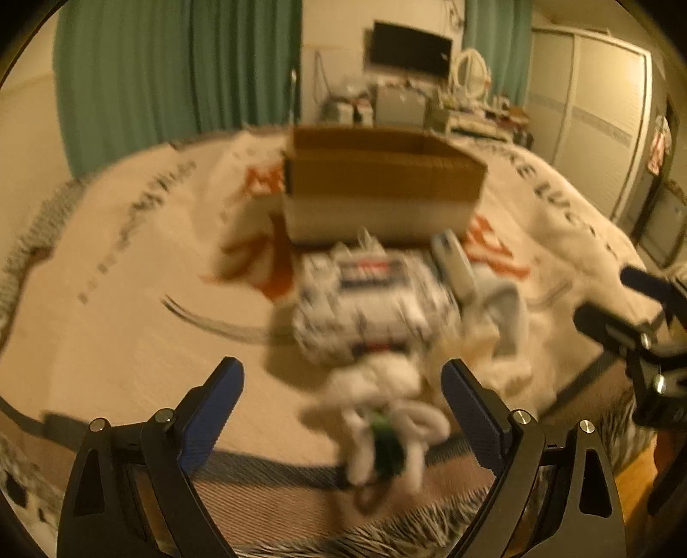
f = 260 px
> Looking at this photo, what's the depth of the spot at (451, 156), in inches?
11.7 inches
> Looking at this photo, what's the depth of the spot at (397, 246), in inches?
10.6 inches
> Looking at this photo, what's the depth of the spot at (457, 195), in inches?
9.5 inches
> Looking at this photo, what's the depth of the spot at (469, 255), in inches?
11.3 inches
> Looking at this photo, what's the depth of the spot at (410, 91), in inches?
58.8 inches
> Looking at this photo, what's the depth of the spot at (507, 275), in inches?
10.7 inches
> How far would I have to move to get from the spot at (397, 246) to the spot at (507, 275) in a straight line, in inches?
5.7 inches
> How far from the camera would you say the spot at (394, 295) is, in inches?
6.8 inches
